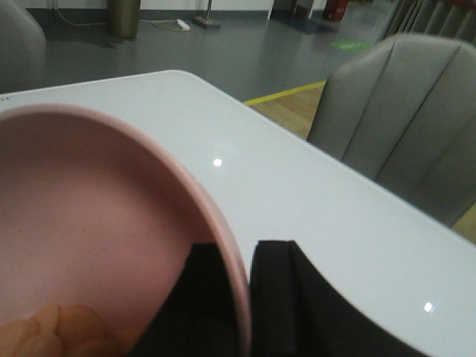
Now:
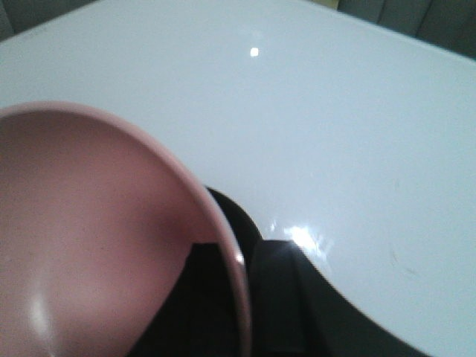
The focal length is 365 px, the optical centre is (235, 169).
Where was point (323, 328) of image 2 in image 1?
on the gripper
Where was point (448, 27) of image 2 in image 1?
[405, 187]
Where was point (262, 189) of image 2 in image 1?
hidden
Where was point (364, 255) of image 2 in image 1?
out of view
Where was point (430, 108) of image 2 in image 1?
[406, 274]
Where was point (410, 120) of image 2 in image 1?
[387, 283]
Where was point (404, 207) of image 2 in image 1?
out of view
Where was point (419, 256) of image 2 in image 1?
out of view
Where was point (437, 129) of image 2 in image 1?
[415, 300]
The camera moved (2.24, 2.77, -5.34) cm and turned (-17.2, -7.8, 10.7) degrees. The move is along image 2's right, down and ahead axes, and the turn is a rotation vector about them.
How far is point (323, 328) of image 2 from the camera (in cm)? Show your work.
In image 1: it moves with the camera, so can't triangulate
Depth ≈ 7.0 cm
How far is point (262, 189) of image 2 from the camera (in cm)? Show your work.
In image 1: hidden, so can't triangulate
Depth ≈ 40.7 cm
